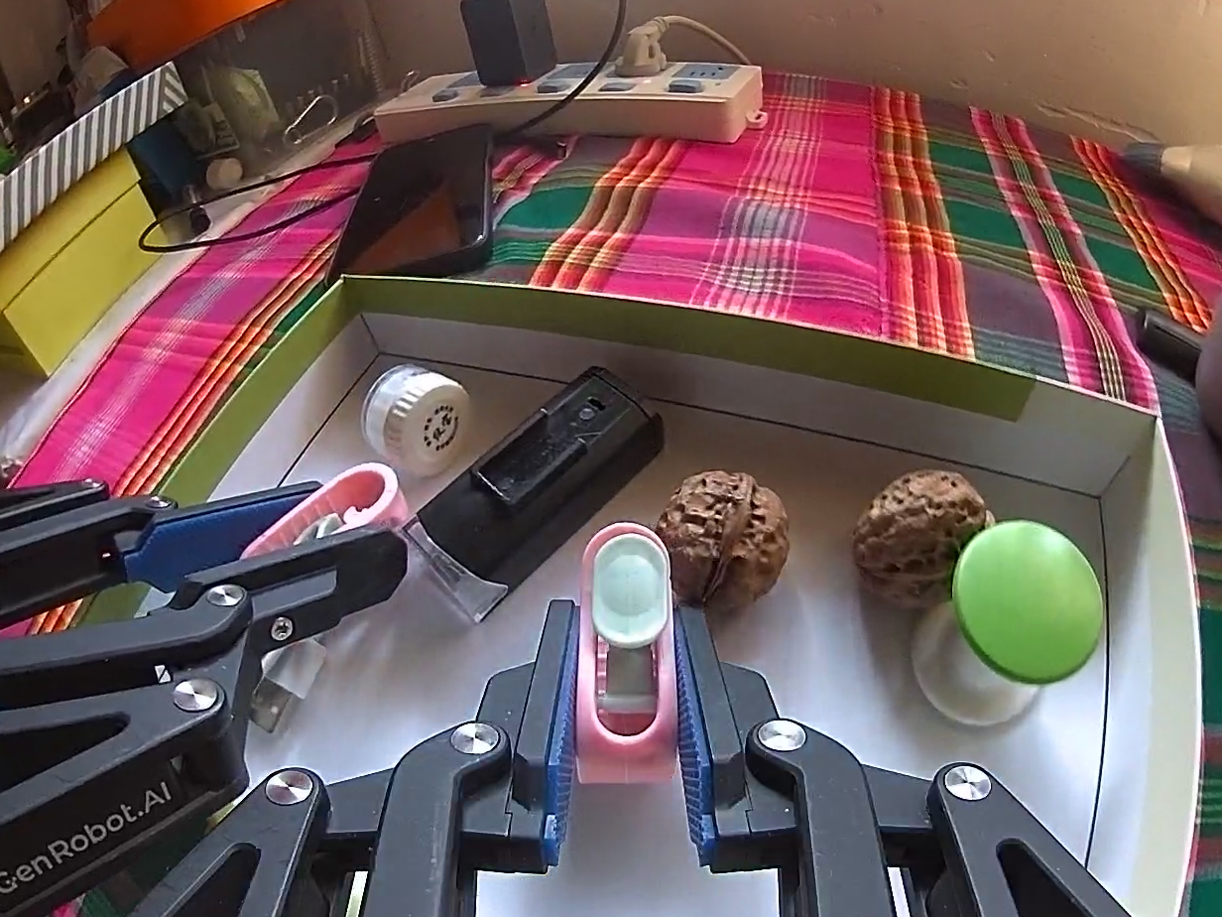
Let's figure out how wide the pink clip located at (x=625, y=738) is. [m]
0.017 m
So how far away from us is the plaid cloth in this picture in m?
0.229 m
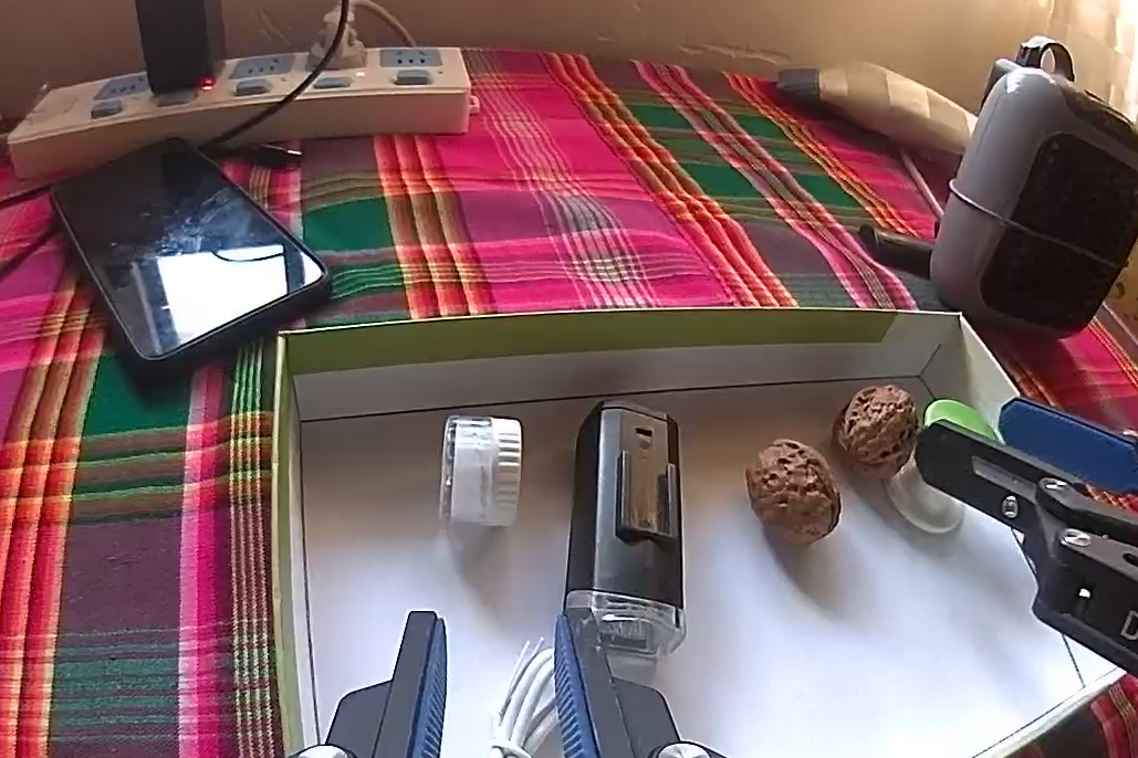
Let's figure out how wide the white cap located at (x=482, y=448) is. [m]
0.019 m
So how far away from us is the white cap located at (x=482, y=448) in this picture in m?
0.163 m
